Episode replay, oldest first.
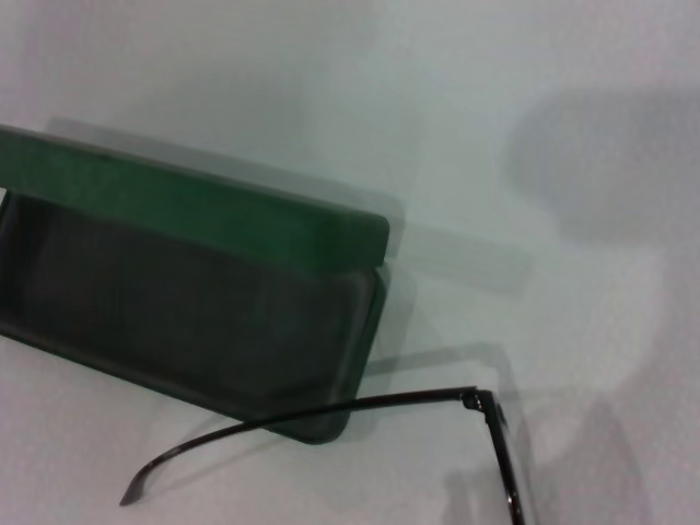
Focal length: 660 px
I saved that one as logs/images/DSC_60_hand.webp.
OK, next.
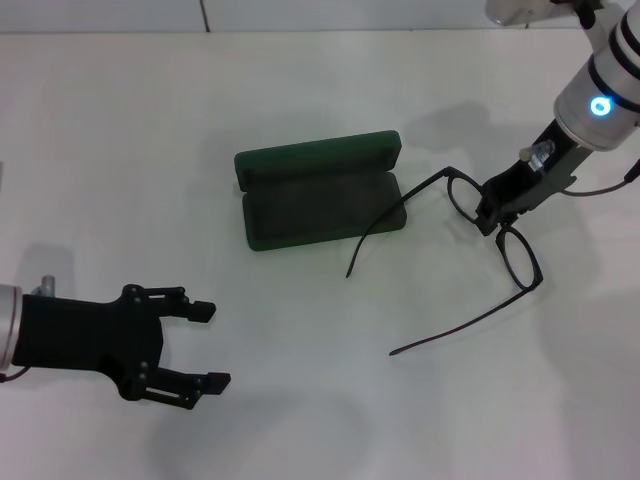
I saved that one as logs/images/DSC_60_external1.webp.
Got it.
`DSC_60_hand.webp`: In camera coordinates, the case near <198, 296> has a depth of 25.9 cm.
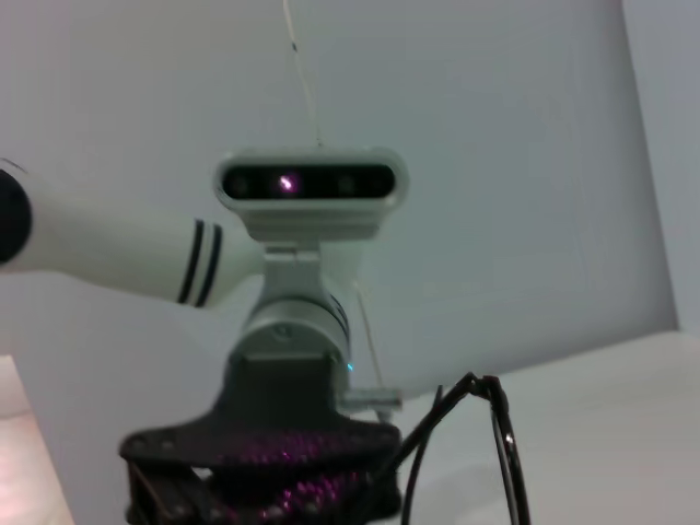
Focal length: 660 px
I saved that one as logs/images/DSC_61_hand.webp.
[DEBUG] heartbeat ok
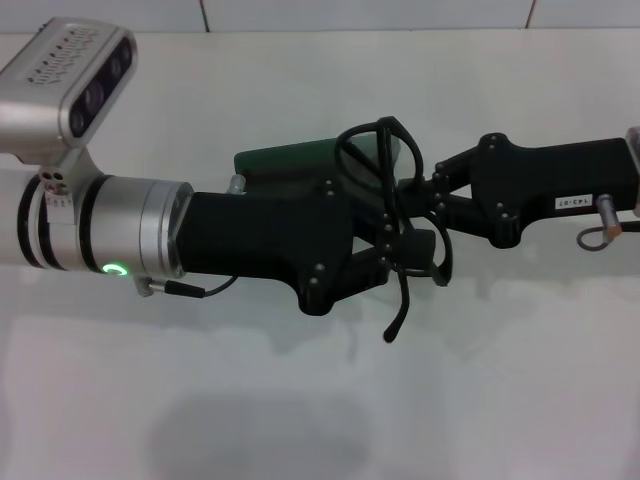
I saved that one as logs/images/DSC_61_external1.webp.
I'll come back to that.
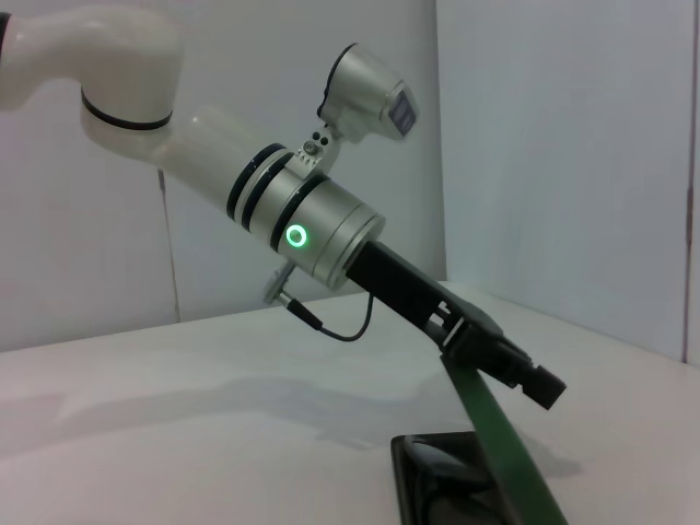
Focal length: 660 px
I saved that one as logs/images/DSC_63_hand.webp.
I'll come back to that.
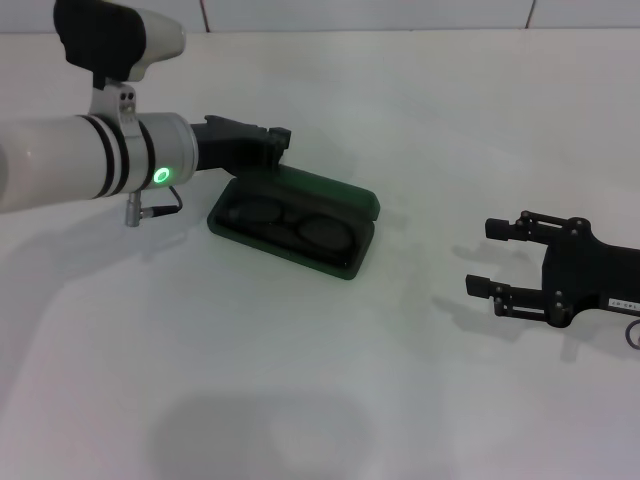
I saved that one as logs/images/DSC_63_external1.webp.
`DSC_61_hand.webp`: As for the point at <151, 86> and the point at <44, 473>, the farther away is the point at <44, 473>.
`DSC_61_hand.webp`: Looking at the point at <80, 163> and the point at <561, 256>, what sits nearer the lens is the point at <80, 163>.
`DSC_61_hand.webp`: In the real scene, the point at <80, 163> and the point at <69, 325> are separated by 16.6 cm, point to point.
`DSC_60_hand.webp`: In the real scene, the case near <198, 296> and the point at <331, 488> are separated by 8.8 cm, point to point.
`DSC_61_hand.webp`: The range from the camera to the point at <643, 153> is 75.4 cm.
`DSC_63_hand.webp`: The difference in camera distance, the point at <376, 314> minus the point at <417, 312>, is 40.4 cm.
